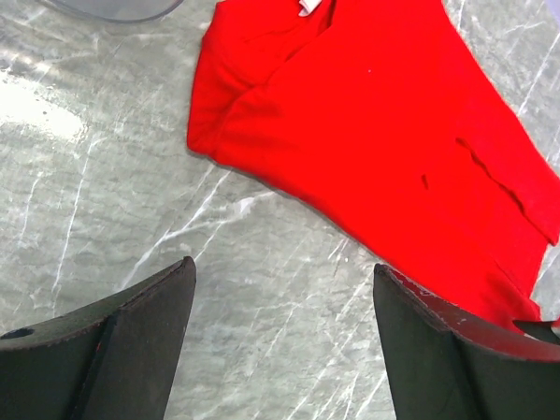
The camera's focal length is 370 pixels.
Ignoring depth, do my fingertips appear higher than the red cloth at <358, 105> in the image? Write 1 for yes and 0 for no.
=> 0
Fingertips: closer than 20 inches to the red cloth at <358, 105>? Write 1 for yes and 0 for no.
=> 1
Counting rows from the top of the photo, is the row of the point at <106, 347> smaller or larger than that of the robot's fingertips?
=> larger
